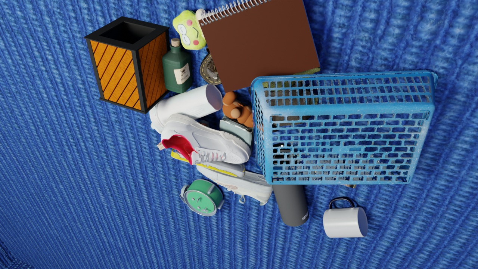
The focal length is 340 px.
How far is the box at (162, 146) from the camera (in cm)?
100.6
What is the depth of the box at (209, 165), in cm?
96.3
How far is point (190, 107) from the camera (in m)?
0.874
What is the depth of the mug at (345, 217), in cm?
94.8
